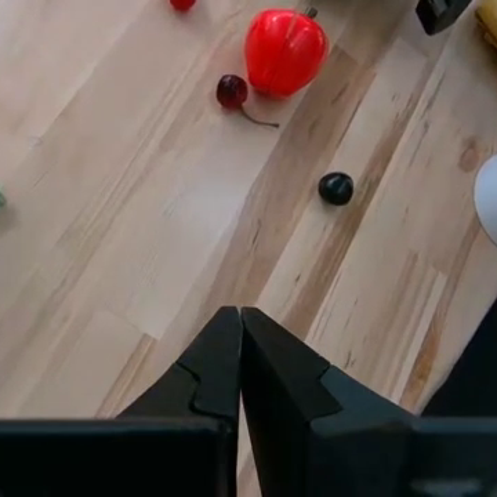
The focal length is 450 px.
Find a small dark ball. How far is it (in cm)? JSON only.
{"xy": [336, 184], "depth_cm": 32.1}
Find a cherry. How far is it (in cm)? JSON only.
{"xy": [232, 91], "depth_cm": 31.2}
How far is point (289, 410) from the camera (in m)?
0.065
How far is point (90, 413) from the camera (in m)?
0.268
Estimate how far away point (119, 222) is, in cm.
29.2
